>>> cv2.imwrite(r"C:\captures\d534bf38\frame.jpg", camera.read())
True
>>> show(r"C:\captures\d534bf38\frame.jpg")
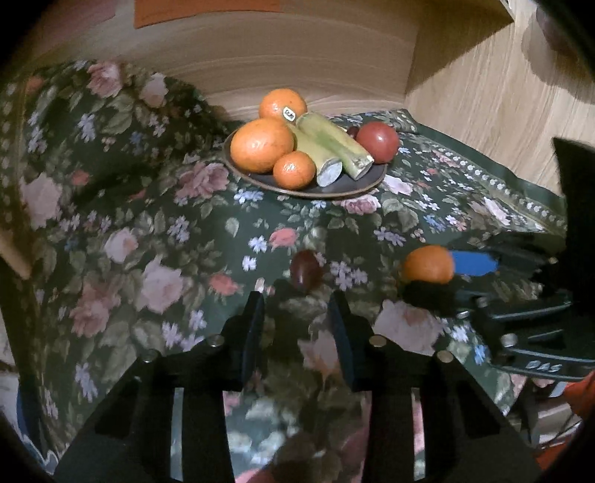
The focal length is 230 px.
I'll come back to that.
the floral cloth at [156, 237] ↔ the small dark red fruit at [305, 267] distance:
13.0 cm
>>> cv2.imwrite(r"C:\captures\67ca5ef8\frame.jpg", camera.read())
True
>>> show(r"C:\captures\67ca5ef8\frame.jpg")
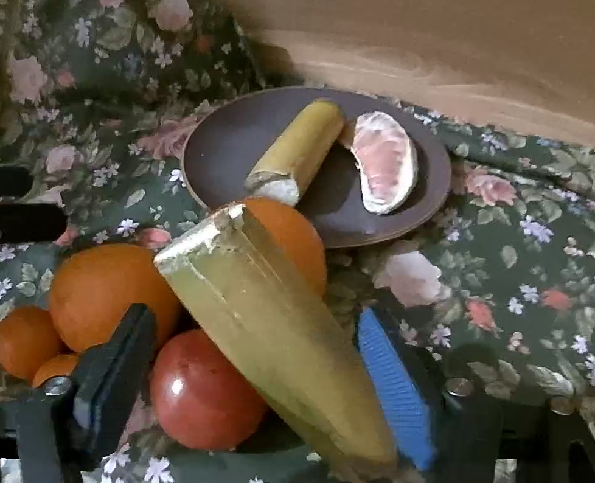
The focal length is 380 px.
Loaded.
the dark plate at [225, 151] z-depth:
27.4 cm
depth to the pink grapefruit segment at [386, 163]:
24.4 cm
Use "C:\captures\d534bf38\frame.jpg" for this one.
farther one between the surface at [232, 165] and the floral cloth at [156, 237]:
The surface at [232, 165]
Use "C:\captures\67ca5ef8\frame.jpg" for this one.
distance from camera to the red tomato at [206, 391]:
11.7 cm
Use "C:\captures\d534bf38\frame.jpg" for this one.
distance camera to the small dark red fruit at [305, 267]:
14.6 cm
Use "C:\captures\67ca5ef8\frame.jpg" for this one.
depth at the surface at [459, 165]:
28.8 cm
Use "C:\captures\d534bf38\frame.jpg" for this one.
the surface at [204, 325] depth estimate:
12.3 cm
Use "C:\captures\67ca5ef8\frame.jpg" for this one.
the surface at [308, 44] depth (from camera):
34.6 cm
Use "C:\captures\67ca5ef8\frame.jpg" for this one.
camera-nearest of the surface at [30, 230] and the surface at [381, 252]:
The surface at [30, 230]
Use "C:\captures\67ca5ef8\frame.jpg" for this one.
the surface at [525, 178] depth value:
28.2 cm
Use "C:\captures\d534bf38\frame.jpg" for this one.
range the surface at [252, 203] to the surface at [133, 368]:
16.9 cm
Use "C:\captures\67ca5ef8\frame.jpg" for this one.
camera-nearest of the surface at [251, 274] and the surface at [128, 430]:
The surface at [251, 274]
